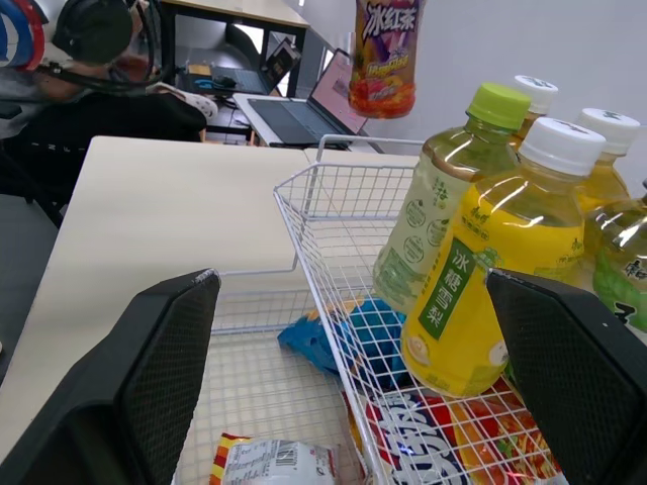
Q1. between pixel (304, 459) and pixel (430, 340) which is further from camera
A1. Pixel (304, 459) is the farther one.

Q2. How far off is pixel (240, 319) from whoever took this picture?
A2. 41.5 cm from the camera.

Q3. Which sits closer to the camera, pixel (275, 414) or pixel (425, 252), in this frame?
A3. Pretty sure it's pixel (425, 252).

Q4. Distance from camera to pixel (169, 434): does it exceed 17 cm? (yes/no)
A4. No.

